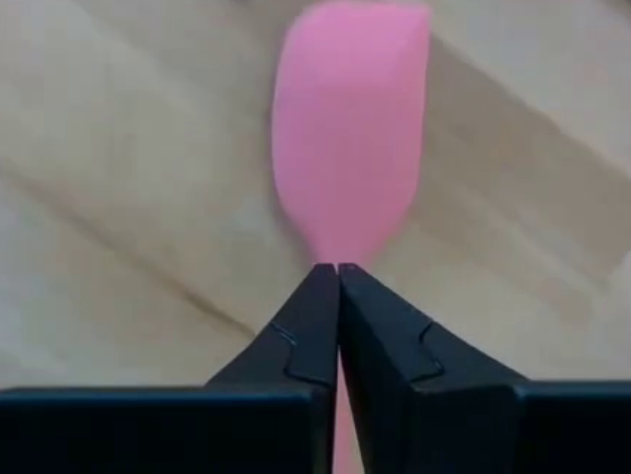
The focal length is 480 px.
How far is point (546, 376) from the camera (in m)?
0.140
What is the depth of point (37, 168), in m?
0.121
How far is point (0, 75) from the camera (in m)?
0.117
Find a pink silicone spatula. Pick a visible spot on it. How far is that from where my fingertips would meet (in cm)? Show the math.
Where the fingertips would meet: pixel (346, 289), depth ≈ 10.9 cm
Pink silicone spatula: pixel (349, 101), depth ≈ 12.3 cm
Forward = object depth - fingertip depth = 12.3 - 10.9 = 1.4 cm
Right of the fingertips ≈ 0.2 cm
Down from the fingertips ≈ -4.6 cm
Straight-line distance = √(forward² + right² + down²) = √(1.4² + 0.2² + (-4.6)²) = 4.8 cm
